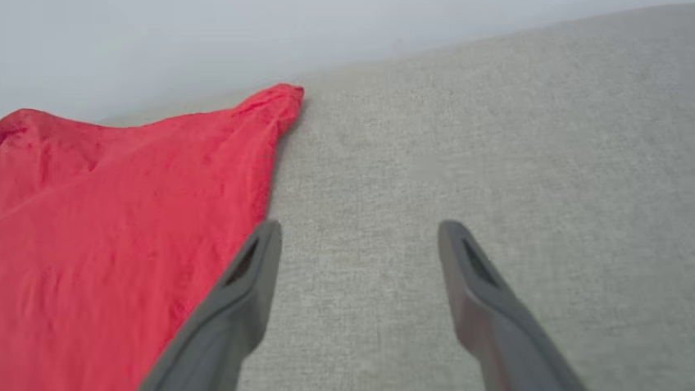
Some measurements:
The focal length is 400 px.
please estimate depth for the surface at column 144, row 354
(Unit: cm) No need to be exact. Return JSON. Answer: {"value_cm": 21}
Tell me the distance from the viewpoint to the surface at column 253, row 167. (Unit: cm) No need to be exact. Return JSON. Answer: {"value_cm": 27}
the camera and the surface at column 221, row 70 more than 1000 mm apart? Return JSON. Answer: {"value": false}
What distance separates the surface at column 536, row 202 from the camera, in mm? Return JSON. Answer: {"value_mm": 217}
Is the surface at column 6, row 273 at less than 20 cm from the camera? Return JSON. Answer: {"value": false}
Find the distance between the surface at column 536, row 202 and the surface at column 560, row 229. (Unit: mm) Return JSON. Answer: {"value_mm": 20}
